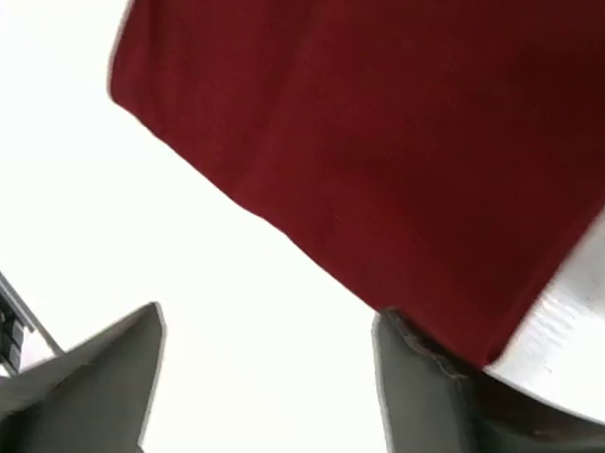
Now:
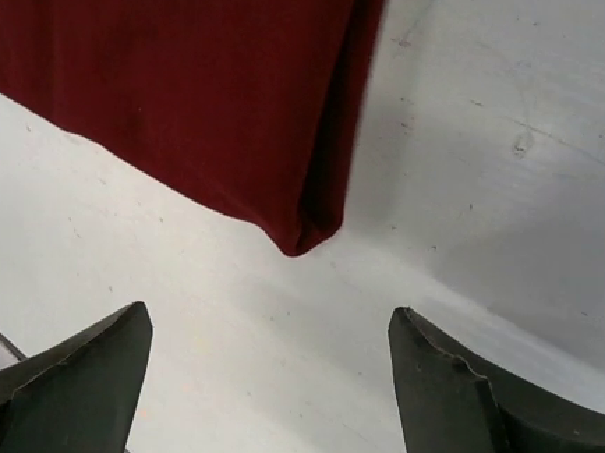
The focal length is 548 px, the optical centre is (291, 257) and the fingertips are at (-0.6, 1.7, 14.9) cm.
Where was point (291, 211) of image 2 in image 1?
[482, 344]
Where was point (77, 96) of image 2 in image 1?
[273, 188]
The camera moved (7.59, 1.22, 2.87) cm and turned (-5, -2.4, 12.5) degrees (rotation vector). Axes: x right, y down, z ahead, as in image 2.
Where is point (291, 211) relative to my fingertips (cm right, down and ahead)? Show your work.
In image 1: (482, 344)
Lens distortion: small
Without the rotation = (482, 344) rotated by (5, 2.4, -12.5) degrees = (516, 251)
Disparity in x = 516 - 291 = 225 px
Pixels from centre = 516 - 291 = 225 px
Depth = (focal length * move right - pixels from centre * move ahead) / disparity = (548 * 7.59 - 225 * 2.87) / 225 = (4159.32 - 645.75) / 225 = 3513.57 / 225 = 15.6 cm
Right of the camera = (x - centre x) * depth / focal length = (291 - 291) * 15.6 / 548 = 0.0 cm
Down from the camera = (y - centre y) * depth / focal length = (211 - 257) * 15.6 / 548 = -1.3 cm
From the fingertips = (right, down, depth) - fingertips = (0.0, -1.3, 15.6) - (-0.6, 1.7, 14.9) = (0.6, -3.0, 0.7) cm
Between the fingers? no
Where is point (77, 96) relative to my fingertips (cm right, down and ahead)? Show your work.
In image 1: (273, 188)
Lens distortion: small
Without the rotation = (273, 188) rotated by (5, 2.4, -12.5) degrees = (276, 142)
Disparity in x = 276 - 77 = 199 px
Pixels from centre = 276 - 291 = -15 px
Depth = (focal length * move right - pixels from centre * move ahead) / disparity = (548 * 7.59 - (-15) * 2.87) / 199 = (4159.32 - (-43.05)) / 199 = 4202.37 / 199 = 21.1 cm
Right of the camera = (x - centre x) * depth / focal length = (77 - 291) * 21.1 / 548 = -8.2 cm
Down from the camera = (y - centre y) * depth / focal length = (96 - 257) * 21.1 / 548 = -6.2 cm
From the fingertips = (right, down, depth) - fingertips = (-8.2, -6.2, 21.1) - (-0.6, 1.7, 14.9) = (-7.6, -7.9, 6.2) cm
Between the fingers? no
